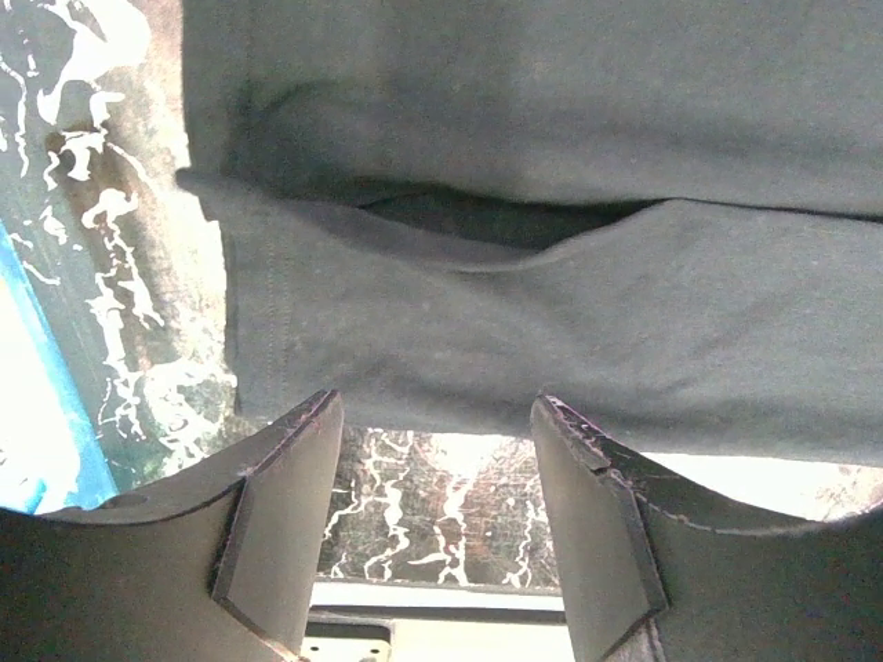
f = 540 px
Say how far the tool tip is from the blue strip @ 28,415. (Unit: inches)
6.1 in
